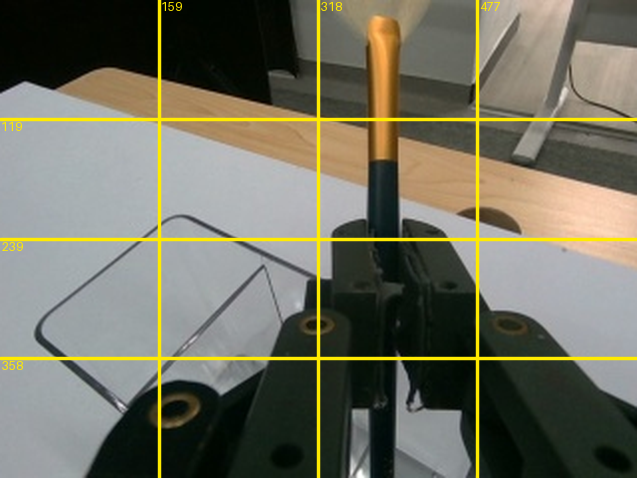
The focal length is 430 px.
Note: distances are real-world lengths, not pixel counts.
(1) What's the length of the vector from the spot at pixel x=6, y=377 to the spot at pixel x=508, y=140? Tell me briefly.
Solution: It comes to 1.559 meters.
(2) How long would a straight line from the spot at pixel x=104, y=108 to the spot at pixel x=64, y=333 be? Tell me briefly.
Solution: I get 0.381 meters.
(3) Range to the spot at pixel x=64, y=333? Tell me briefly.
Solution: Its depth is about 0.138 meters.
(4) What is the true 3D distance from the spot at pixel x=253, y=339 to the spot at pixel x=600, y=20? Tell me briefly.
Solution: It comes to 1.584 meters.
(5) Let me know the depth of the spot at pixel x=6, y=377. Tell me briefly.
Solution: Roughly 0.242 meters from the viewpoint.
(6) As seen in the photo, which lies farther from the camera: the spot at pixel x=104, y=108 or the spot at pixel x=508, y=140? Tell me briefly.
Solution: Probably the spot at pixel x=508, y=140.
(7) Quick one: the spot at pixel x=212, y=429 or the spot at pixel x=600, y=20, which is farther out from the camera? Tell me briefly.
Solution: The spot at pixel x=600, y=20, by depth.
